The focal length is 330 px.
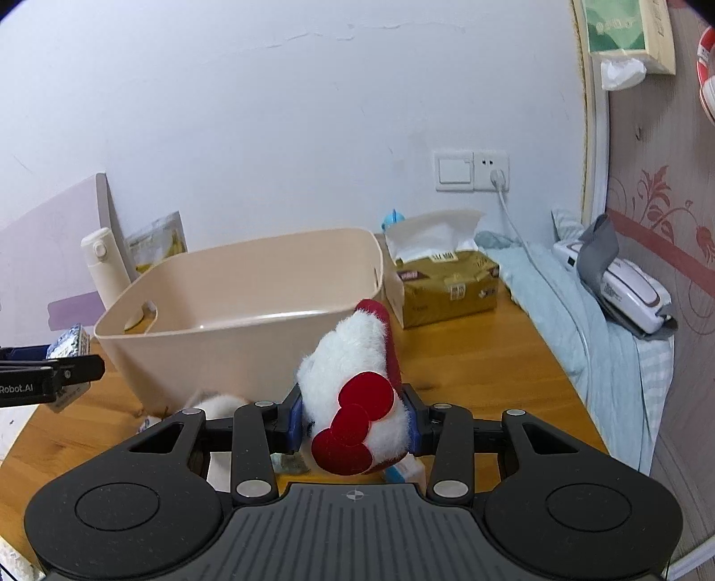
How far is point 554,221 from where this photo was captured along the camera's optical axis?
69.6cm

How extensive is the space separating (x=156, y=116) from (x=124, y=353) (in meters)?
0.62

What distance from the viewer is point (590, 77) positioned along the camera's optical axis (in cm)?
46.9

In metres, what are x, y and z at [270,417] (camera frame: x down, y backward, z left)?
(0.032, -0.100, 0.027)

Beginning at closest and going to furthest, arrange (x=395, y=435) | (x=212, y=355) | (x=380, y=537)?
(x=380, y=537), (x=395, y=435), (x=212, y=355)

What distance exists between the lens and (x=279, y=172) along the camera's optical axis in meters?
0.65

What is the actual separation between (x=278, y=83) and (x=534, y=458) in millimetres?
726

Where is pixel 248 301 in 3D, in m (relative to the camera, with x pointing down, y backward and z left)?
(-0.019, -0.450, 0.148)

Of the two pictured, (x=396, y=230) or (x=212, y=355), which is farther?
(x=396, y=230)

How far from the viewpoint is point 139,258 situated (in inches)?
19.35

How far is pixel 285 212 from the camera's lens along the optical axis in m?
0.70

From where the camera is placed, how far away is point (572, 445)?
0.07 metres

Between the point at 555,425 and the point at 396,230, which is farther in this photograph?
the point at 396,230

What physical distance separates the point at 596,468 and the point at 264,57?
76.2 cm

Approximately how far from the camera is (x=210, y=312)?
1.498 ft

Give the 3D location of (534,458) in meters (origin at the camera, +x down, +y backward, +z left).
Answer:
(0.033, -0.063, -0.041)

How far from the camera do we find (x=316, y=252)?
0.42m

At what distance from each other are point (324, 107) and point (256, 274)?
1.309 ft

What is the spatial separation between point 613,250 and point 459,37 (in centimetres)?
52.1

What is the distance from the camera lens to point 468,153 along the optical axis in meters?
0.62

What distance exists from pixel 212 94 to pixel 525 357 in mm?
745

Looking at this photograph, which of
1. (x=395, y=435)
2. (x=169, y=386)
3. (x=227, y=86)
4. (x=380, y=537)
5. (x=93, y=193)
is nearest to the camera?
(x=380, y=537)
